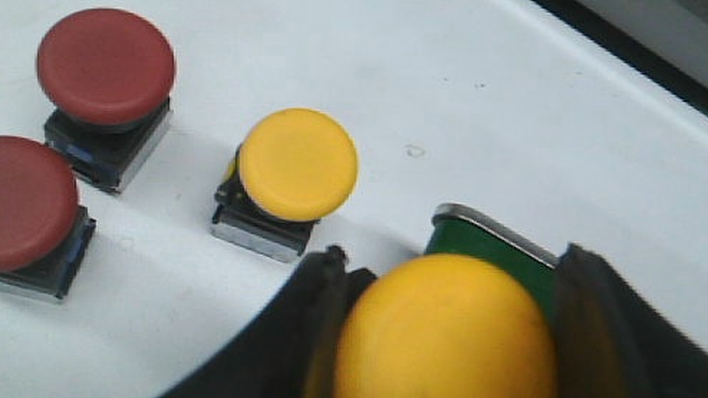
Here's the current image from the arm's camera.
In top-left-origin pixel coordinates, is the y of the red button at (x=106, y=63) minus the y of the yellow button at (x=297, y=157) positive or negative?
Negative
When handing tools across in bottom-to-top image order, which of the yellow button at (x=297, y=157) or the red button at (x=106, y=63) passes over first?
The yellow button
Between the red button at (x=106, y=63) and the yellow button at (x=297, y=157), which has the smaller pixel column number, counting from the image's left edge: the yellow button at (x=297, y=157) or the red button at (x=106, y=63)?
The red button
Counting pixel columns from the left edge, does the red button at (x=106, y=63) come before the middle column?
Yes
